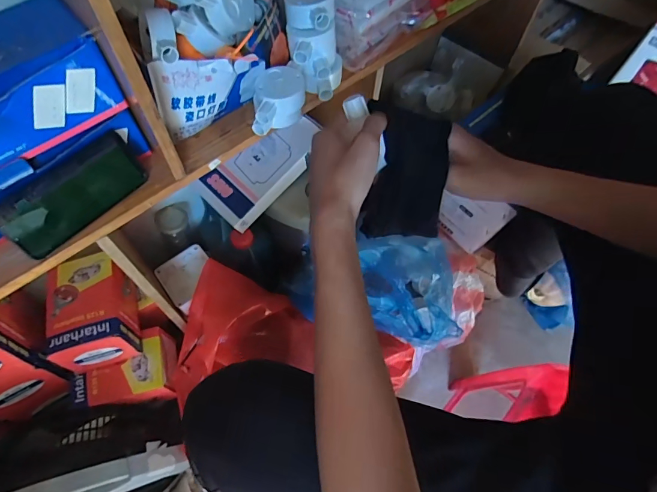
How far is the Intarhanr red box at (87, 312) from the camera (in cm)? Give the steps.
Endpoints: (95, 253), (95, 368)
Physical size ≈ 21.2 cm
Apparent size = 368 - 253 = 115 px
Focal length ≈ 380 px
Depth = focal length · physical size / apparent size = 380 · 21.2 / 115 = 70.1 cm
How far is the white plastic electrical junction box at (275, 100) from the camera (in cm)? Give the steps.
Endpoints: (277, 66), (277, 129)
Physical size ≈ 8.5 cm
Apparent size = 129 - 66 = 63 px
Depth = focal length · physical size / apparent size = 380 · 8.5 / 63 = 51.3 cm
